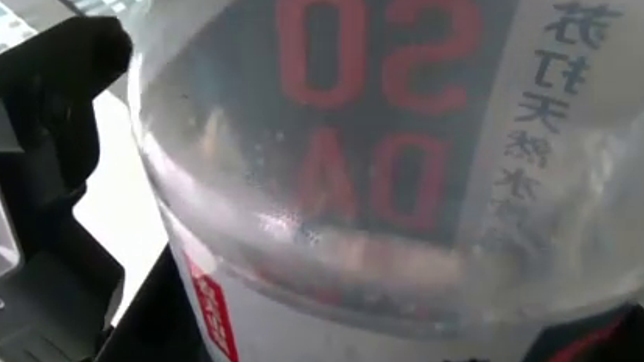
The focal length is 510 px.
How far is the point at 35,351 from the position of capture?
10.16 inches

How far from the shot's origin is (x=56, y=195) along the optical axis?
0.714 feet

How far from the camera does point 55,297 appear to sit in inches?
9.56

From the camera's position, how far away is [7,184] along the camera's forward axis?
7.95 inches

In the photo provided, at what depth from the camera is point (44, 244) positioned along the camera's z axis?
0.23 meters

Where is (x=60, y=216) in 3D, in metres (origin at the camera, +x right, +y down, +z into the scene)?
(-0.120, 0.016, 0.230)

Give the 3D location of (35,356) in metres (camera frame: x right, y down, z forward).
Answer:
(-0.152, 0.093, 0.260)

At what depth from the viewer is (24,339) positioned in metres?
0.25

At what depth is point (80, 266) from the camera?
0.25 m

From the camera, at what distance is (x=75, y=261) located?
0.804 ft

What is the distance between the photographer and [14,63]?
6.78 inches

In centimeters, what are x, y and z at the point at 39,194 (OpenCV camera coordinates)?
(-12.0, 0.6, 21.3)
